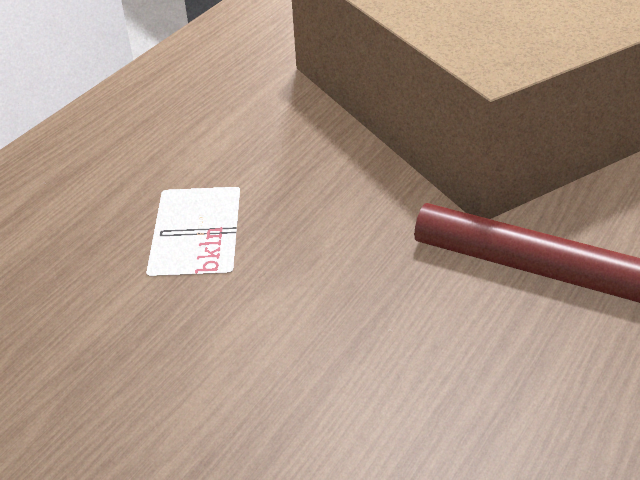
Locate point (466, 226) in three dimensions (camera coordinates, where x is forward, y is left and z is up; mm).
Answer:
(542, -88, 8)

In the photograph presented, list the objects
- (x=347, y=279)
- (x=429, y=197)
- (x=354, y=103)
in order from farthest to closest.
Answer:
1. (x=354, y=103)
2. (x=429, y=197)
3. (x=347, y=279)

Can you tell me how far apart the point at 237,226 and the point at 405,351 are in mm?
152

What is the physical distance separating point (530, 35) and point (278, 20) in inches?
11.55

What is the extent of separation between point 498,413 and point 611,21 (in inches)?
10.85

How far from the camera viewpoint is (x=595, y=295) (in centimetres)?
52.8

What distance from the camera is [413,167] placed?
62.7 cm

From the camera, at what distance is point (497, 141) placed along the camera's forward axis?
542 millimetres

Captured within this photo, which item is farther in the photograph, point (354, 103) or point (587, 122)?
point (354, 103)

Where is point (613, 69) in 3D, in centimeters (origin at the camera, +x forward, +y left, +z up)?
(56.2, -18.3, 10.6)

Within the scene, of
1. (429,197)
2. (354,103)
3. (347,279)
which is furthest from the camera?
(354,103)

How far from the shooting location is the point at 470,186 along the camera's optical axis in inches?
22.49

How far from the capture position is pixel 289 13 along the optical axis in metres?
0.81

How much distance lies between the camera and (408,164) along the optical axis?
632 mm

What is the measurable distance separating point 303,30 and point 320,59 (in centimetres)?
2.8

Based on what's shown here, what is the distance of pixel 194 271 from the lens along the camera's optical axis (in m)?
0.56

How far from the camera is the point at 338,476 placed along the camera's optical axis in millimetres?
442

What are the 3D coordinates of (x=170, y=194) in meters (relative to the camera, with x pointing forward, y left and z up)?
(0.617, 0.103, 0.031)

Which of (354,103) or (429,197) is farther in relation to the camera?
(354,103)

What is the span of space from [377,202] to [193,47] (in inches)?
10.43

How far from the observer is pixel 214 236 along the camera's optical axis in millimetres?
582

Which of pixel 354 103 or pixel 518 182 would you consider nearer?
pixel 518 182

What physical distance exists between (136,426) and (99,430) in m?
0.02
